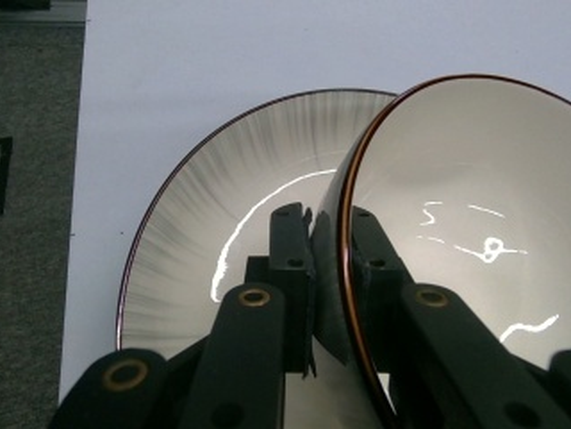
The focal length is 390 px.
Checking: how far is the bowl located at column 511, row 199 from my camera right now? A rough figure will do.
0.13 m
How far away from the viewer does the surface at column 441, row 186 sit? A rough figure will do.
0.14 m
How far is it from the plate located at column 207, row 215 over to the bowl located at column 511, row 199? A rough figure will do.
0.11 m
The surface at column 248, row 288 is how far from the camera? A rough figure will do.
0.07 m
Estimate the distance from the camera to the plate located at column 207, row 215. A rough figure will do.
0.15 m
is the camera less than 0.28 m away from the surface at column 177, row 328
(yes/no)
Yes
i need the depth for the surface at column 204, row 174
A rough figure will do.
0.14 m
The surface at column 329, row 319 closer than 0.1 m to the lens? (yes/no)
Yes
